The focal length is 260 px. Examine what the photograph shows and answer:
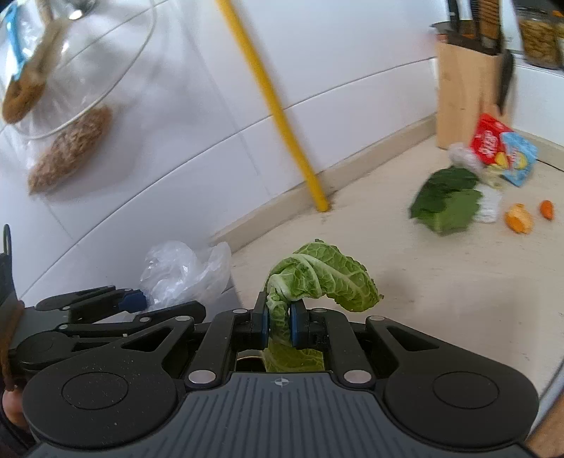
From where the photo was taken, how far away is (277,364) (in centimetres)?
11.8

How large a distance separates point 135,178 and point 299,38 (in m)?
0.330

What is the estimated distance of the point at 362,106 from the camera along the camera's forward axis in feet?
1.352

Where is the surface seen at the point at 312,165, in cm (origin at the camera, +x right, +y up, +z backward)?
(5.1, 12.7, -43.5)

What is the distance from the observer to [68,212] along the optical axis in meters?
0.315

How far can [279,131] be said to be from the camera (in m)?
0.376

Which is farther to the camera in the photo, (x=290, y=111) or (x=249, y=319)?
(x=290, y=111)

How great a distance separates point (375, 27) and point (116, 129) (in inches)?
18.42

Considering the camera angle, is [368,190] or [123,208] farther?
[368,190]

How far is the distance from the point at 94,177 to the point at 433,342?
1.398 ft

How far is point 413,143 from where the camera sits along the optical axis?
0.470 meters

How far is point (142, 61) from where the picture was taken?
0.262 m

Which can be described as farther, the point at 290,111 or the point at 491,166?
the point at 290,111

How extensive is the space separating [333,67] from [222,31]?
0.188 m

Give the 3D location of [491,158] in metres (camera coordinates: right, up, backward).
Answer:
(0.317, 0.123, -0.290)

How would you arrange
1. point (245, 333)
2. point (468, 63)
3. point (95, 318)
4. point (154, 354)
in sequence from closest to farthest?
point (154, 354) < point (245, 333) < point (95, 318) < point (468, 63)

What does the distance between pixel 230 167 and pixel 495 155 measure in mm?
412

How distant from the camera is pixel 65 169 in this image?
259 millimetres

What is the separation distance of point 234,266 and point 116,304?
0.733ft

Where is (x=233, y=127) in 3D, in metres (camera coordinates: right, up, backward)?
(-0.072, 0.168, -0.361)

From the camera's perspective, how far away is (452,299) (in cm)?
22.2

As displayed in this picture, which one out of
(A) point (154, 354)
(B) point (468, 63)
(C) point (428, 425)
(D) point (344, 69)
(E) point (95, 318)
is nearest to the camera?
(C) point (428, 425)

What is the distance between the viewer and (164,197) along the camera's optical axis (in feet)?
1.218
